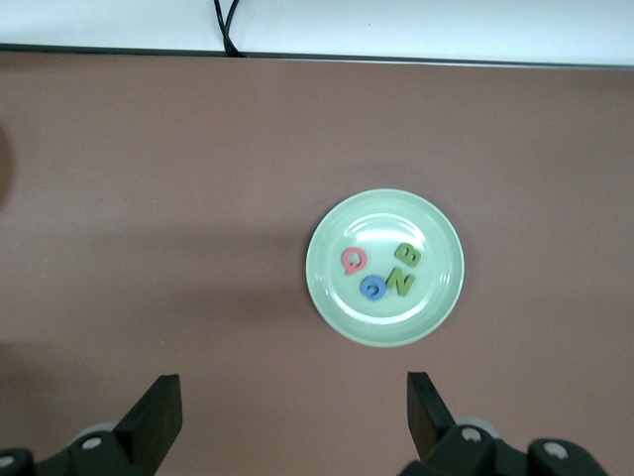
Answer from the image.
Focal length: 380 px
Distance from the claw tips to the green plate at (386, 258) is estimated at 35.1cm.
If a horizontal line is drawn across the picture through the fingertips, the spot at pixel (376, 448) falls below it.
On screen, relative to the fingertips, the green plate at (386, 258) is higher.
